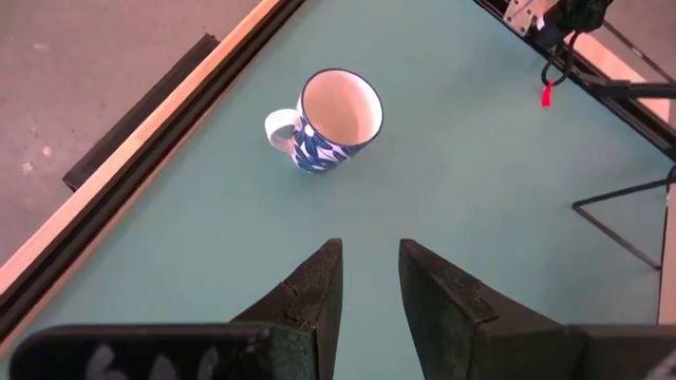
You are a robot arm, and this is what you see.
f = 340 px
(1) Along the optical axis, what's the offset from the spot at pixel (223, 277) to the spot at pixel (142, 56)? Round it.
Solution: 90 cm
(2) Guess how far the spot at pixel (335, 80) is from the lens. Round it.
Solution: 34 cm
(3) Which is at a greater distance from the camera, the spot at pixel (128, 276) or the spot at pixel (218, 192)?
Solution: the spot at pixel (218, 192)
